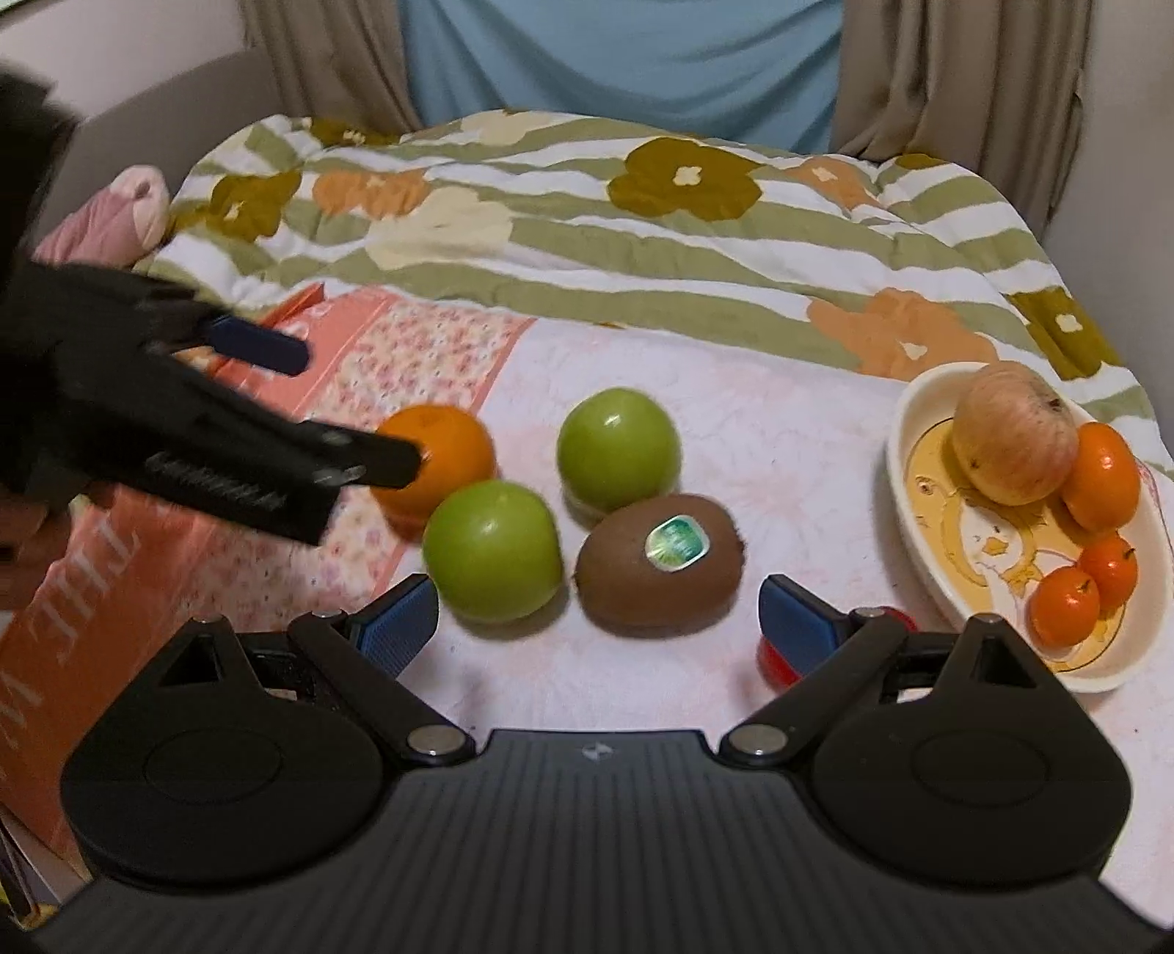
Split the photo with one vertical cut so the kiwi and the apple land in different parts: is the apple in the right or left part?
Right
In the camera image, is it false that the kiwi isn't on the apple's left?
Yes
